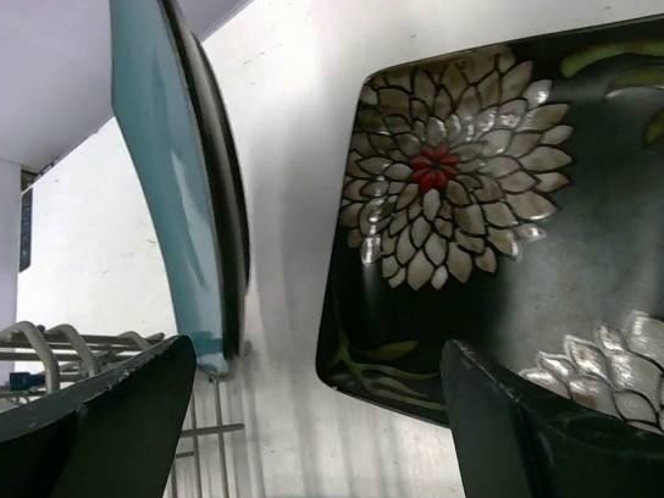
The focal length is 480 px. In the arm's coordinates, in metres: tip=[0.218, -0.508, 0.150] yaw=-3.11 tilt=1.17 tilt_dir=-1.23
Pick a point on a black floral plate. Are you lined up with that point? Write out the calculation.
Black floral plate: at (535, 209)
Going straight down, the gripper lands at: (462, 364)
Error right in the image ≈ 0.042 m
Error up in the image ≈ 0.076 m
Image right, in the arm's axes = (cos(yaw), sin(yaw)) = (cos(-3.11), sin(-3.11)) = (-1.000, -0.032)
Image up, in the arm's axes = (-sin(yaw), cos(yaw)) = (0.032, -1.000)
Move = error right · image right + error up · image up = 0.042 · (-1.000, -0.032) + 0.076 · (0.032, -1.000) = (-0.040, -0.077) m
New position = tip + move = (0.218, -0.508) + (-0.040, -0.077) = (0.178, -0.585) m
Distance to move = √((-0.040)² + (-0.077)²) = 0.087 m
Lined up (within 0.02 m)? 0.087 ≥ 0.02, so no
